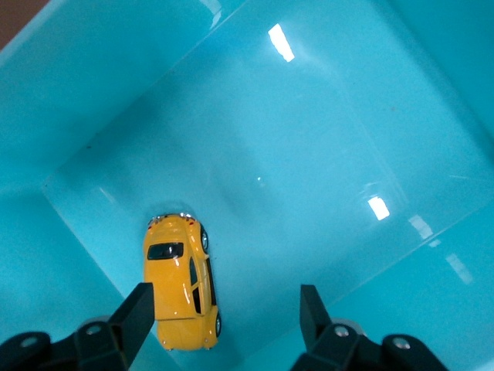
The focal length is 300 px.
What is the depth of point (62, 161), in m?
0.238
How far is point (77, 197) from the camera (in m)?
0.243
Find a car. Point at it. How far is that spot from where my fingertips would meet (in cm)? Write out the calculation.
Where the fingertips would meet: at (229, 295), depth ~ 16.4 cm
Car: at (181, 281), depth ~ 20.7 cm
Forward = object depth - fingertip depth = 20.7 - 16.4 = 4.3 cm
Right of the fingertips ~ -3.6 cm
Down from the fingertips ~ 0.6 cm
Straight-line distance = sqrt(forward**2 + right**2 + down**2) = sqrt(4.3**2 + (-3.6)**2 + 0.6**2) = 5.6 cm
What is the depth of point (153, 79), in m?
0.224
